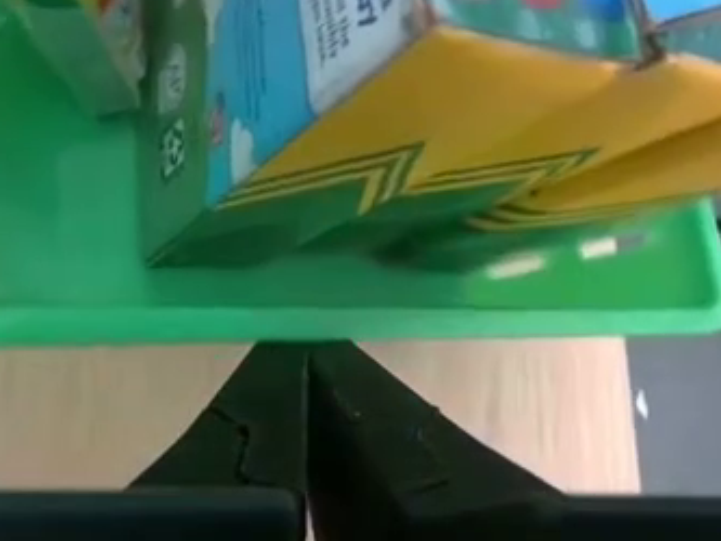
Figure out whether the point at (x=312, y=368) or the point at (x=377, y=503) is nearer the camera.
point at (x=377, y=503)
If I drew a straight line from the point at (x=312, y=368) to the point at (x=377, y=503), how long would it be? Measure in cm.
2.5
How far does the camera sit from the point at (x=156, y=470)? Measure in cm.
6.1
In terms of distance to the camera, which is greater: the point at (x=211, y=420) or the point at (x=85, y=438)?
point at (x=85, y=438)
Looking at this photo, what's the depth of the point at (x=18, y=368)? Measure in cm.
25.5
In this picture, how far from the camera is the point at (x=683, y=440)? Measure in cm.
168.8
